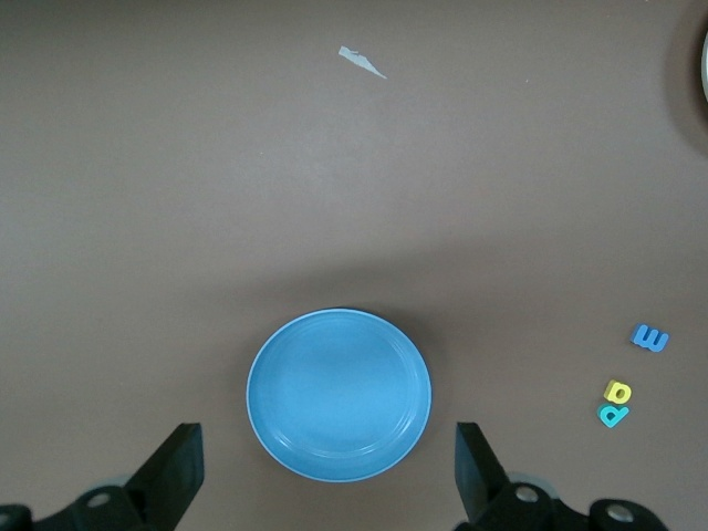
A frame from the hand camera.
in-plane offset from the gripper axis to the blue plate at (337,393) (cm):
left: 1 and down: 10
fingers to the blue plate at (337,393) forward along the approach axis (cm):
30
